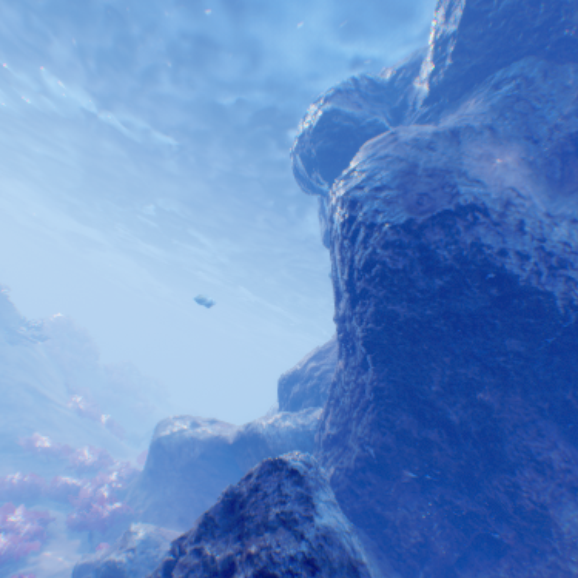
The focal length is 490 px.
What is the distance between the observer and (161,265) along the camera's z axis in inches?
1902

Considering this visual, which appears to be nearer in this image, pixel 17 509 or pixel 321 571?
pixel 321 571

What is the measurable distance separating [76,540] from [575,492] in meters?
11.1

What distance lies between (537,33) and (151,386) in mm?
38928

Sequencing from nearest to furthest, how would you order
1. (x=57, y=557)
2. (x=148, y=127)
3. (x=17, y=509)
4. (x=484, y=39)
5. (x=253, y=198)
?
(x=484, y=39), (x=57, y=557), (x=17, y=509), (x=148, y=127), (x=253, y=198)

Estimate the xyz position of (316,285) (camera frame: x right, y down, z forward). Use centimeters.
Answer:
(189, -10, 3386)

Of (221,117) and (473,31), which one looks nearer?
(473,31)

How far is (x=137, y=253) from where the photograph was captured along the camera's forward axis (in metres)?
46.9

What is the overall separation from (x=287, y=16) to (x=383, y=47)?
244cm

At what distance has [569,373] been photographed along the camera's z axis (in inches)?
243

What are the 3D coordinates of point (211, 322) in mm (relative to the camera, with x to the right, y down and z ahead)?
(-11966, 5488, 76194)

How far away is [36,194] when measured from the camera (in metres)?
40.2

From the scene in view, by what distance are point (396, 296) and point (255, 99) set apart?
1168 centimetres

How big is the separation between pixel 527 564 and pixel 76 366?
28811mm

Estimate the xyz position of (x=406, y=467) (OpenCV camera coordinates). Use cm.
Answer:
(173, 266, 712)

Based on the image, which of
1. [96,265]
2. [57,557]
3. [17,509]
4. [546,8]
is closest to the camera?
[546,8]

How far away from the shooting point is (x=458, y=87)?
8286 mm

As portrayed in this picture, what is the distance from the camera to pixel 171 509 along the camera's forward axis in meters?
12.1

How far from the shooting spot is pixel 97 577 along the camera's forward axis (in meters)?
7.96

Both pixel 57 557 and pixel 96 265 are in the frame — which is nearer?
pixel 57 557

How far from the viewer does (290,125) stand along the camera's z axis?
660 inches

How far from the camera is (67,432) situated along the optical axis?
19291 millimetres

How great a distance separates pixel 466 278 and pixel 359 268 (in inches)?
54.0
